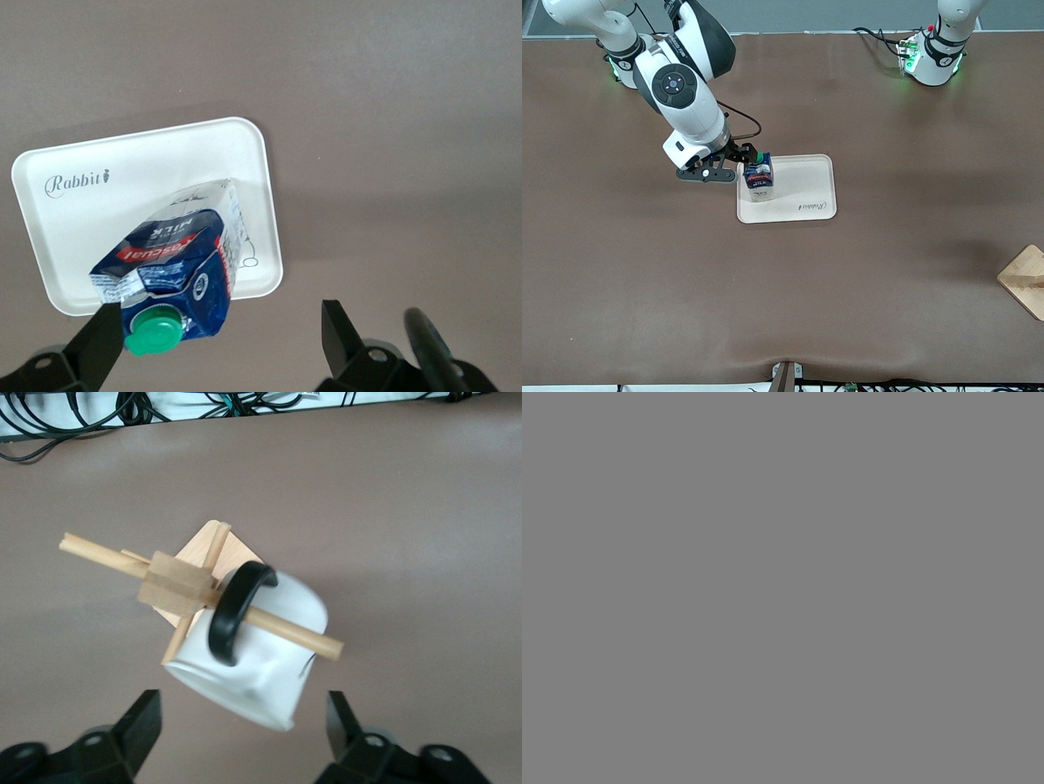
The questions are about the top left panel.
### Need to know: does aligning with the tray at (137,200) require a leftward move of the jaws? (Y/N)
Y

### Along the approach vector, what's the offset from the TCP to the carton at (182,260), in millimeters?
41mm

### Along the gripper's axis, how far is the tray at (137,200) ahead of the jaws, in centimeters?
24.0cm

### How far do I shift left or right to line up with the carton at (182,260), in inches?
1.0in to the left

